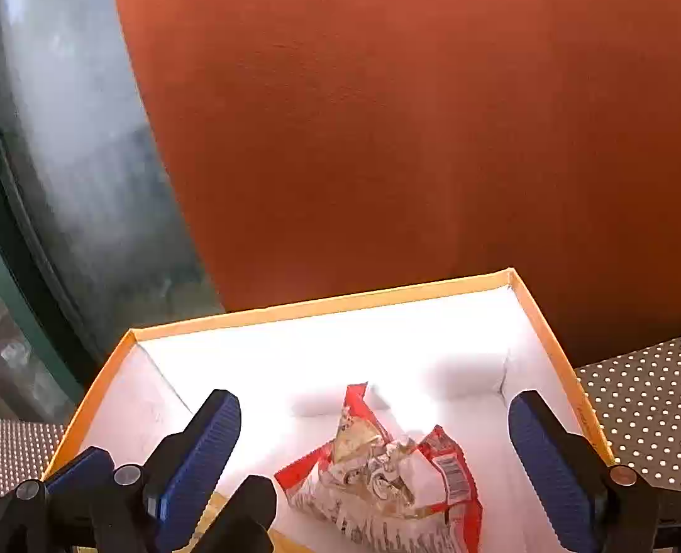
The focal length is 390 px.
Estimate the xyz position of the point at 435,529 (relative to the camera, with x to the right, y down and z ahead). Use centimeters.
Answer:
(5.0, 14.1, 17.9)

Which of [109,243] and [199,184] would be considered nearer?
[199,184]

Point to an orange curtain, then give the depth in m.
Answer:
(471, 80), 0.220 m

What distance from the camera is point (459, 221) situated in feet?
0.884

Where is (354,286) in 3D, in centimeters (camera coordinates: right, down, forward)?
(1.0, 0.7, 29.4)

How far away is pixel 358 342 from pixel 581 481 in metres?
0.212

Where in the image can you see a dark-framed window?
(30, 111)

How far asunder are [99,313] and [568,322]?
2.194ft

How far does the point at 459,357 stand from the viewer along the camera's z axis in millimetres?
272

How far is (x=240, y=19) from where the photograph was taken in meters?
0.201

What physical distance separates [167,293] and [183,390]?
0.870 feet

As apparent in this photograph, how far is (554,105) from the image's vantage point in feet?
0.730

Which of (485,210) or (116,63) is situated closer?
(485,210)

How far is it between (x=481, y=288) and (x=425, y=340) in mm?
54

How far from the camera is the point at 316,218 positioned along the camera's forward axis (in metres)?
0.272

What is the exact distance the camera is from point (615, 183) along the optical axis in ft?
0.815

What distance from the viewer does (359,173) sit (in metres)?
0.255

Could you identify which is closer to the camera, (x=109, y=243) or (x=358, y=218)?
(x=358, y=218)

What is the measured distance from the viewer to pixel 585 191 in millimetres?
254
